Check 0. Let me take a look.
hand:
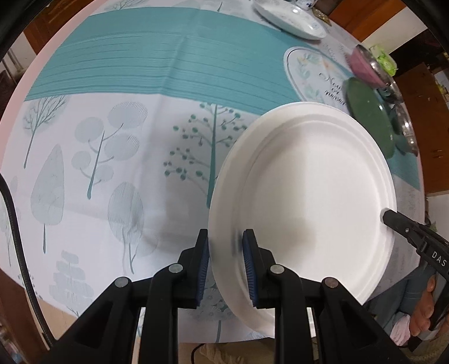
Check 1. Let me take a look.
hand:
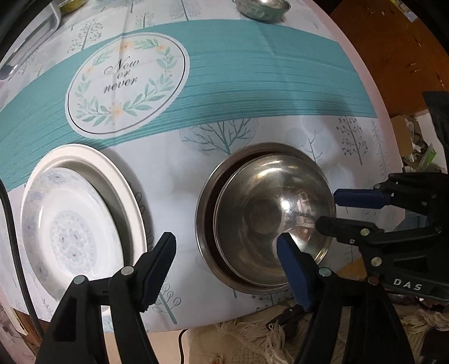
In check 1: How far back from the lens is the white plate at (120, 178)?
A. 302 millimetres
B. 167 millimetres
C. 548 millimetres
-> B
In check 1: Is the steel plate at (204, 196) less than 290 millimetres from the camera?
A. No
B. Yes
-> B
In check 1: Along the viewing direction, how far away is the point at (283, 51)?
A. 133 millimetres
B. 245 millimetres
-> B
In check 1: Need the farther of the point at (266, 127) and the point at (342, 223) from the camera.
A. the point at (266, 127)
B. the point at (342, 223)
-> A
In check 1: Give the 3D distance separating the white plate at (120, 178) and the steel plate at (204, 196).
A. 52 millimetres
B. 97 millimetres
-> B
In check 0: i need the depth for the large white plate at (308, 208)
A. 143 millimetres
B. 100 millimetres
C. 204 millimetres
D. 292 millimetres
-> A
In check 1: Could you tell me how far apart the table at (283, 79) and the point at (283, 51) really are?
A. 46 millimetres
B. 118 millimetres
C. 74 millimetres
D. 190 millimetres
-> C
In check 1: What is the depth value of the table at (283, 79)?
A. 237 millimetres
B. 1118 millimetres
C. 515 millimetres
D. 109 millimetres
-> A
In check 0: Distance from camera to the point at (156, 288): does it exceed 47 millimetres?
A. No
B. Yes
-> B
